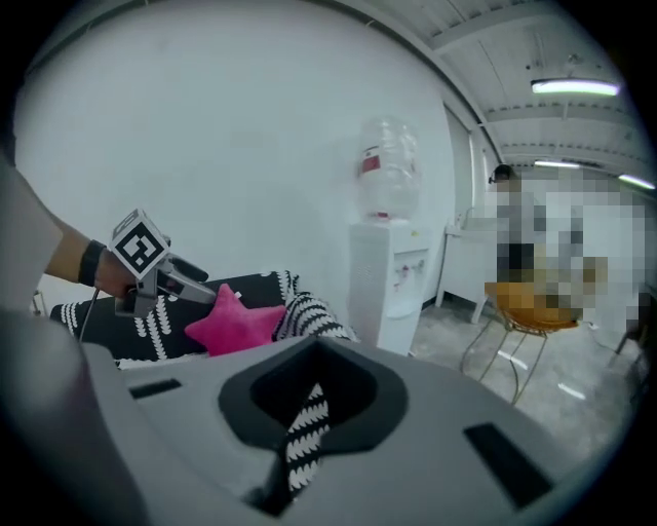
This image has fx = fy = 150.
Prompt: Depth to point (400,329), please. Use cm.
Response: 70.6 centimeters

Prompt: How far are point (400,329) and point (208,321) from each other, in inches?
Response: 32.9 inches

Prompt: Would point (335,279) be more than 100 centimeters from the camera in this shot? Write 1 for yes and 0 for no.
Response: 0

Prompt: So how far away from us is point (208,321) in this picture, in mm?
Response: 422 millimeters

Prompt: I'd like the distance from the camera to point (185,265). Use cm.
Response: 27.0 centimeters

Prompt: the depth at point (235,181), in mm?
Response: 554 millimeters

